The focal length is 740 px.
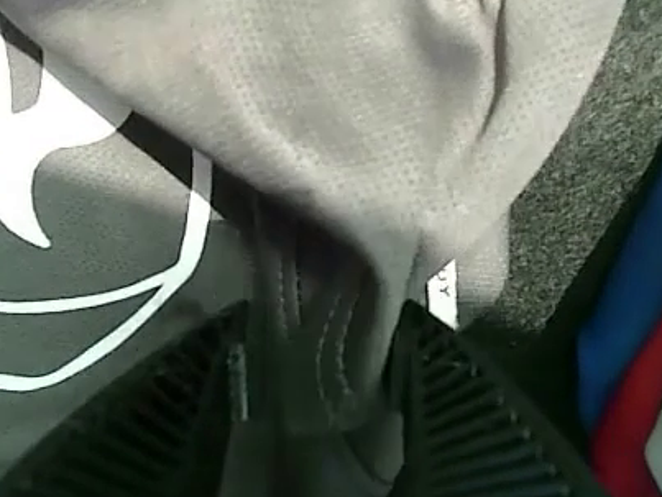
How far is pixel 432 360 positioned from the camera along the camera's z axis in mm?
118

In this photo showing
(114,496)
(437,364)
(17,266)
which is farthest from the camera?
(17,266)

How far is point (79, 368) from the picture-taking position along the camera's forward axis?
0.536 ft

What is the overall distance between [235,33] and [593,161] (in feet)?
0.32

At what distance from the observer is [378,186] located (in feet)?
0.44

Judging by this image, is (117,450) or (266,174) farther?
(266,174)

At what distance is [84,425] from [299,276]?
57mm

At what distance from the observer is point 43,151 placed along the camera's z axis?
151mm

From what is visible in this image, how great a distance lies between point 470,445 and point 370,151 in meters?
0.06

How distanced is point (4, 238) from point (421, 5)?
0.10 meters

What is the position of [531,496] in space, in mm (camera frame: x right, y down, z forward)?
(23, 29, 90)

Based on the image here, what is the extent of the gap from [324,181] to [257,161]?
0.01m

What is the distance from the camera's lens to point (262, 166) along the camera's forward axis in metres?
0.13

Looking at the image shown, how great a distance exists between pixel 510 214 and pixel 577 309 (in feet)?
0.10

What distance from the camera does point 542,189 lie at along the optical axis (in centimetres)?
18.5

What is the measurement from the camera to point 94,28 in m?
0.14

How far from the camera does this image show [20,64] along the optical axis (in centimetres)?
14.7

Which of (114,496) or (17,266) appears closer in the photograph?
(114,496)

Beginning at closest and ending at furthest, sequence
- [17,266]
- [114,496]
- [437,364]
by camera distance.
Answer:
[114,496]
[437,364]
[17,266]

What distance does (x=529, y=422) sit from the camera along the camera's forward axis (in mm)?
103

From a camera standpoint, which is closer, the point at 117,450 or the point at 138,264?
the point at 117,450

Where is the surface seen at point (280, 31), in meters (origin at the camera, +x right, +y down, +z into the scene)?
(-0.009, -0.040, 0.134)

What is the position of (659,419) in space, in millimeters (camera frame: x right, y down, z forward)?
(65, 34, 155)
